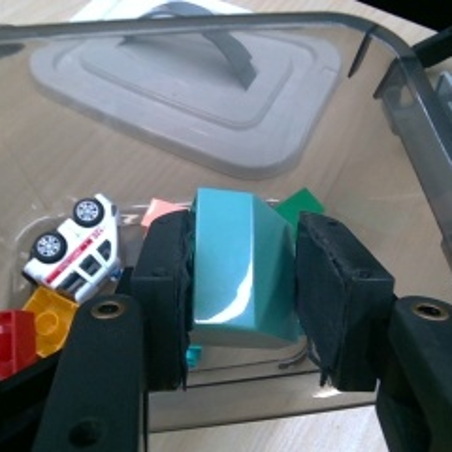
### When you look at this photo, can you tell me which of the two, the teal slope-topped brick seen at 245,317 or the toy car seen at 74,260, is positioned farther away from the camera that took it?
the toy car

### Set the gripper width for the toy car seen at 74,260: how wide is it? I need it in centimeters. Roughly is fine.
5 cm

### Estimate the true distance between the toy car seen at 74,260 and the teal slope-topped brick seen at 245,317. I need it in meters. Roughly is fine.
0.16 m

